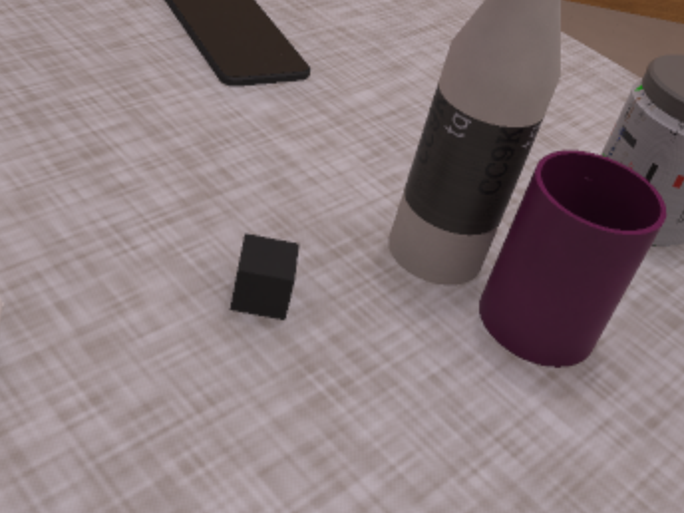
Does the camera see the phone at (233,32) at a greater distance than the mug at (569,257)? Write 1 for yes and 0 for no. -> 1
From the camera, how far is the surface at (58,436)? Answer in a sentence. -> I'd say 412 millimetres.
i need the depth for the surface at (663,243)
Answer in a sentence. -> It's about 610 millimetres away.
